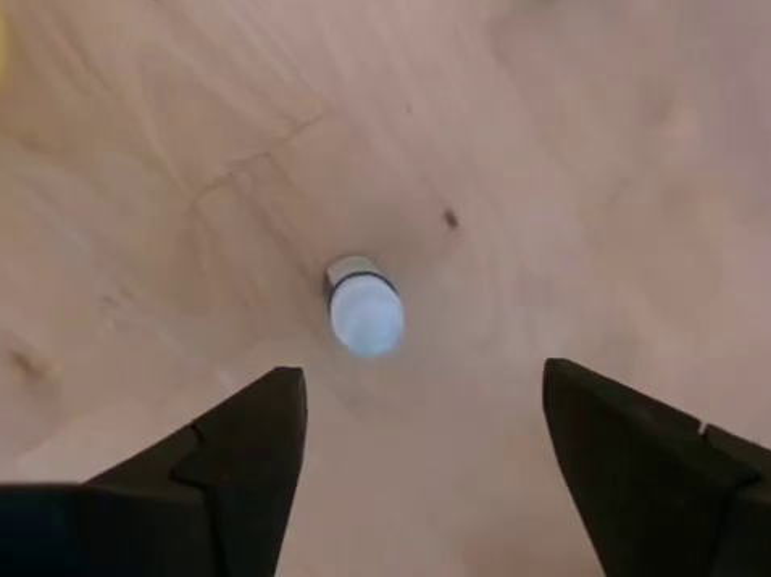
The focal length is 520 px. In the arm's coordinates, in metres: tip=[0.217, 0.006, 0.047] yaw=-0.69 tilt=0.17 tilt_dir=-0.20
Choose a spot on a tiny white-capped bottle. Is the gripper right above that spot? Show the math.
Tiny white-capped bottle: pixel (365, 307)
Spot straight below the gripper: (412, 349)
Gap right in the picture: about -0.012 m
Gap up in the picture: about 0.011 m
Picture right, in the arm's axes = (cos(yaw), sin(yaw)) = (cos(-0.69), sin(-0.69)) = (0.771, -0.637)
Picture up, in the arm's axes = (-sin(yaw), cos(yaw)) = (0.637, 0.771)
Move = gap right * picture right + gap up * picture up = -0.012 * (0.771, -0.637) + 0.011 * (0.637, 0.771) = (-0.002, 0.016) m
Goal = tip + move = (0.217, 0.006) + (-0.002, 0.016) = (0.215, 0.022) m
Length of the move = sqrt((-0.002)^2 + 0.016^2) = 0.016 m
Lined up (within 0.02 m)? 0.016 < 0.02, so yes
